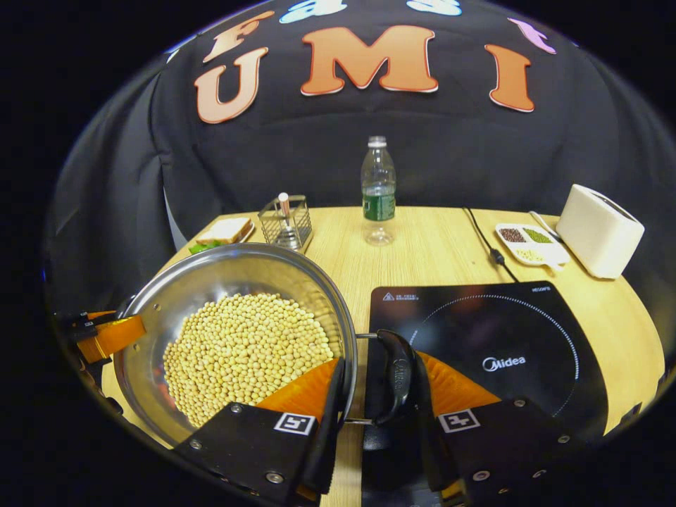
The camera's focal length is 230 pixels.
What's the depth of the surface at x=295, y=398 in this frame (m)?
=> 0.087 meters.
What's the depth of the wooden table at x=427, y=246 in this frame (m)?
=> 0.447 meters.
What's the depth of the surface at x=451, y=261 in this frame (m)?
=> 0.398 meters.
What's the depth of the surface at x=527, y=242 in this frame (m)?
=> 0.383 meters.
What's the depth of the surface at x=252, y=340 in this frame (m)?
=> 0.205 meters.
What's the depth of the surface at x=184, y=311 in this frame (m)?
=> 0.230 meters.
